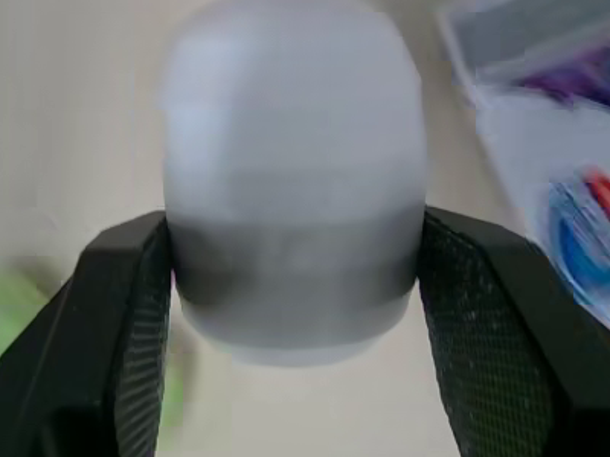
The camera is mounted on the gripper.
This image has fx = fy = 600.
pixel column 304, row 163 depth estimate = 3.3 in
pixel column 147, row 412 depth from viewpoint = 2.9 in
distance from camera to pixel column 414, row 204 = 3.6 in
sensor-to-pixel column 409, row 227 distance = 3.6 in
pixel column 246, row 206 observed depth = 3.3 in
